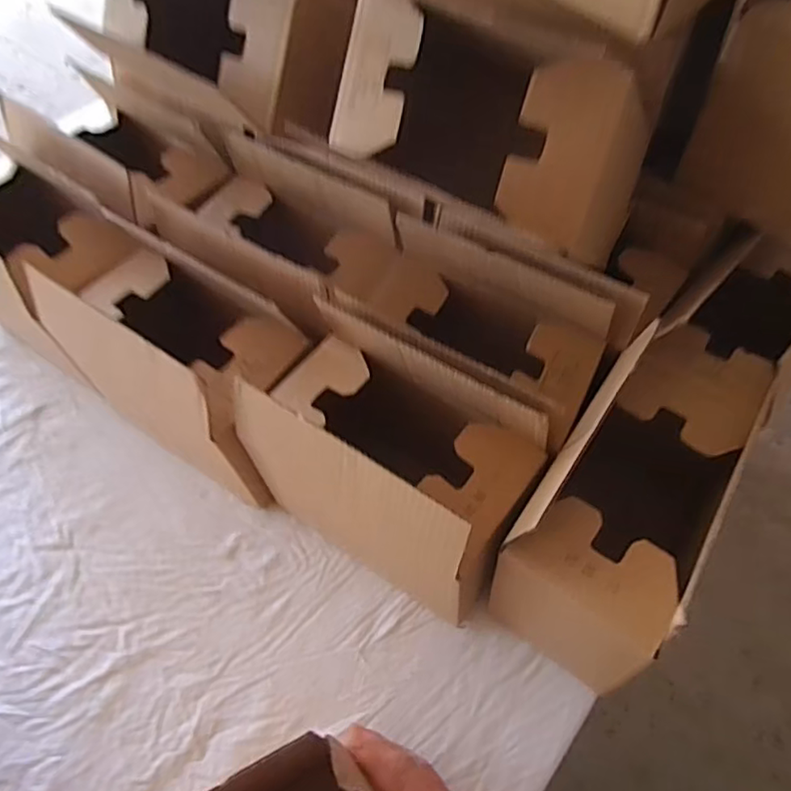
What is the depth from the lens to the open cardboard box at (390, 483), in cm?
55.3
